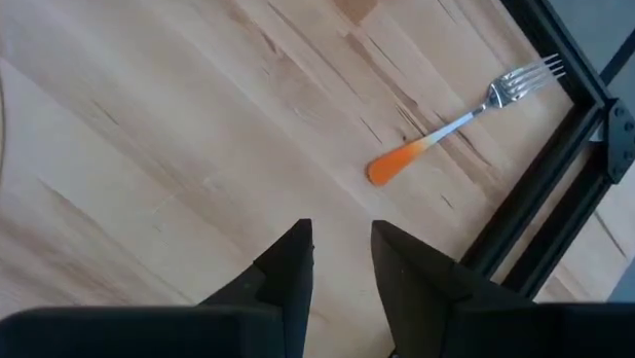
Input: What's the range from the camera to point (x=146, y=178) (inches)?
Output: approximately 8.9 inches
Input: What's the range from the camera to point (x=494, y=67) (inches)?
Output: approximately 12.1 inches
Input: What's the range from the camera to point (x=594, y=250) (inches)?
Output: approximately 14.2 inches
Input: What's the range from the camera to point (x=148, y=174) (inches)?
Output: approximately 8.9 inches
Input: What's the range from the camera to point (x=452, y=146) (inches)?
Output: approximately 11.8 inches
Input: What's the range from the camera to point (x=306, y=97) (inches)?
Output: approximately 10.1 inches
